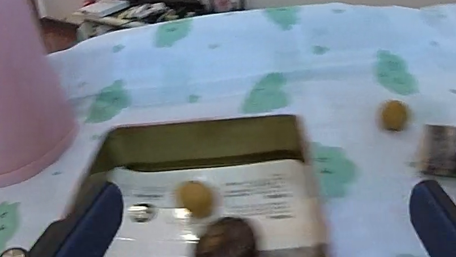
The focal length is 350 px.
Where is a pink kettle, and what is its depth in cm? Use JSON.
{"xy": [5, 112], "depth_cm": 23.7}
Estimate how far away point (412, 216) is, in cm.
10.1
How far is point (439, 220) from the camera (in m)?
0.08
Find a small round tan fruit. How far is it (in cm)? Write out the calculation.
Position in the image: (194, 196)
Opposite edges: (179, 184), (211, 210)
Size in pixels = sqrt((211 - 179)^2 + (210 - 184)^2) = 41 px
True size: about 2.7 cm
Distance = focal length * true size / size in pixels = 350 * 2.7 / 41 = 23.0 cm
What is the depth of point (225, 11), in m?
1.59
